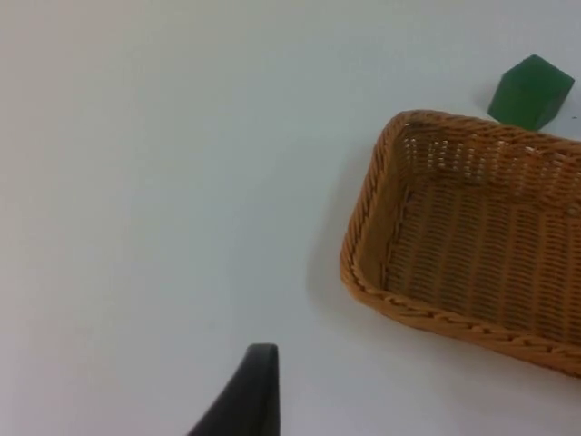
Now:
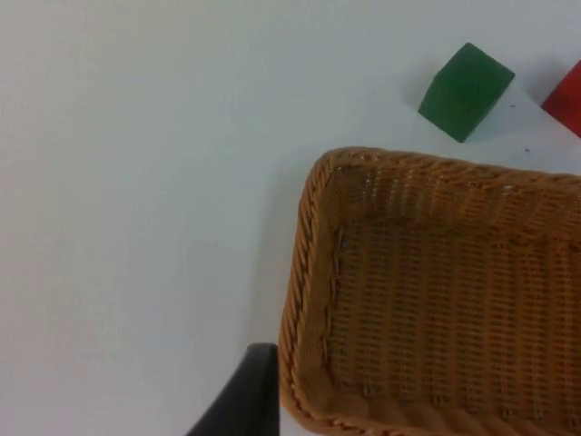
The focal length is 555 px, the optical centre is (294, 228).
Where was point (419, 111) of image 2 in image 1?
[488, 112]
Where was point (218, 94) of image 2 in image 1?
[317, 86]
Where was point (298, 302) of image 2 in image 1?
[365, 210]
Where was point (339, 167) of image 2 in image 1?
[411, 124]
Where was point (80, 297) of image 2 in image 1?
[185, 210]
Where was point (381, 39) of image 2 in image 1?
[460, 60]
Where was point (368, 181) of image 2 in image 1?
[436, 143]
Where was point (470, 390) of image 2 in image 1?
[517, 324]
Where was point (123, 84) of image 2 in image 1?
[243, 72]
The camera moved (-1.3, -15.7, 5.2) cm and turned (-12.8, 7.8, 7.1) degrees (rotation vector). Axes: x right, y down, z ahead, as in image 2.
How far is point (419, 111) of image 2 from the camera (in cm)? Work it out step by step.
Same point in image 1: (488, 112)
Lens distortion: small
Corrected for the turn = (488, 112) rotated by (12.8, -7.8, -7.1) degrees = (394, -39)
Parallax in y = -39 − 111 = -150 px
Pixels from centre = -39 − 228 = -267 px
Depth = (focal length × move down − pixels from centre × move ahead) / parallax = (555 × (-15.7) − (-267) × 5.2) / (-150) = (-8713.5 − (-1388.4)) / (-150) = -7325.1 / (-150) = 48.8 cm
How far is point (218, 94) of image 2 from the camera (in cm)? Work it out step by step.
Same point in image 1: (317, 86)
Lens distortion: small
Corrected for the turn = (317, 86) rotated by (12.8, -7.8, -7.1) degrees = (212, -55)
Parallax in y = -55 − 94 = -149 px
Pixels from centre = -55 − 228 = -283 px
Depth = (focal length × move down − pixels from centre × move ahead) / parallax = (555 × (-15.7) − (-283) × 5.2) / (-149) = (-8713.5 − (-1471.6)) / (-149) = -7241.9 / (-149) = 48.6 cm
